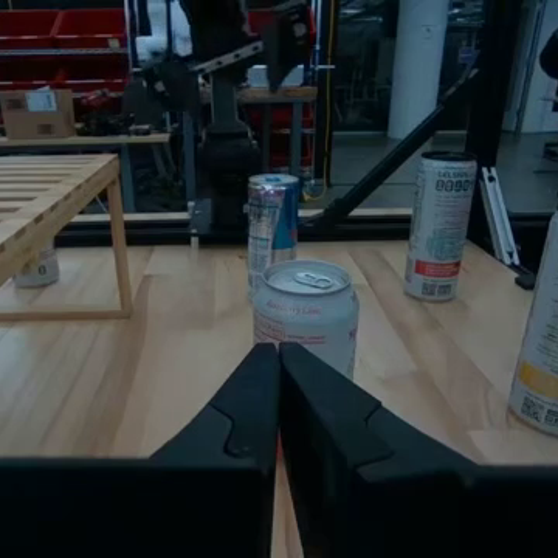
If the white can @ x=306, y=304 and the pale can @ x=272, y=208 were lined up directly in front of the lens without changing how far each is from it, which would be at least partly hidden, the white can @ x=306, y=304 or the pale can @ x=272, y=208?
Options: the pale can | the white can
the pale can
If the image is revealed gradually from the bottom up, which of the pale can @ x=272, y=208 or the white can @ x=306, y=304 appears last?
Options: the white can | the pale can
the pale can
